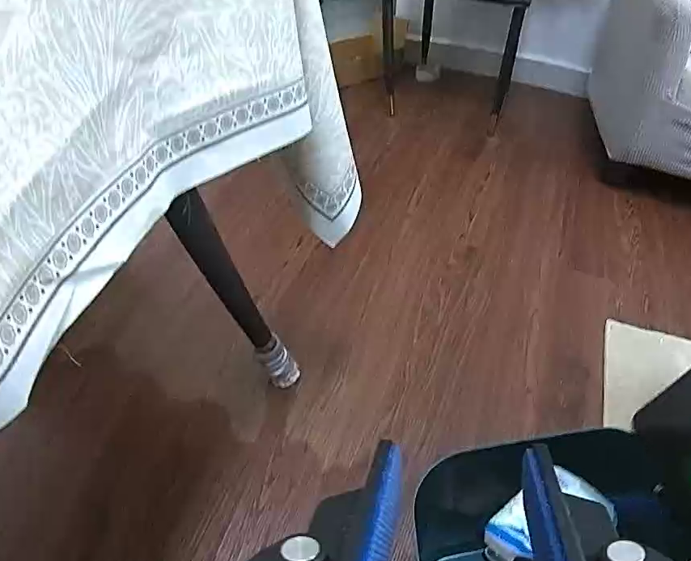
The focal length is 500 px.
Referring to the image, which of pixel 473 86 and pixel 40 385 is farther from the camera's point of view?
pixel 473 86

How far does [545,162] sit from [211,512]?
1102 mm

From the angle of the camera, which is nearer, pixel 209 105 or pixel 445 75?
pixel 209 105

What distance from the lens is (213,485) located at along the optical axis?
0.646m

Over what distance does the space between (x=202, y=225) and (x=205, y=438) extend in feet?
1.125

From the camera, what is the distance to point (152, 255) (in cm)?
100.7

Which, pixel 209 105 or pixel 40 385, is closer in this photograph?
pixel 209 105

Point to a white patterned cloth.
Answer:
[19, 78]

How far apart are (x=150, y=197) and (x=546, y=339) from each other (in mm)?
682

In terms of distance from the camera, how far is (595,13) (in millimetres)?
1325

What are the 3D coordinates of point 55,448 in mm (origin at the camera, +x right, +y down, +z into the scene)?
(-501, 253, 695)

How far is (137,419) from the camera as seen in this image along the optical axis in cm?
73.0

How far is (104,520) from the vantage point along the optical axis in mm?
609

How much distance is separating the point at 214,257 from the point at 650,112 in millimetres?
935

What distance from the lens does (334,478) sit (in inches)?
25.38

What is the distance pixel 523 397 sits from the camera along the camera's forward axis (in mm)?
710

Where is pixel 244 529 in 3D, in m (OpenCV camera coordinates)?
(-0.149, 0.323, 0.597)

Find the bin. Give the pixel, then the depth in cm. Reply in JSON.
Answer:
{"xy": [455, 483], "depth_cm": 39.8}

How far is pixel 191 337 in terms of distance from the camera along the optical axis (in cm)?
84.1
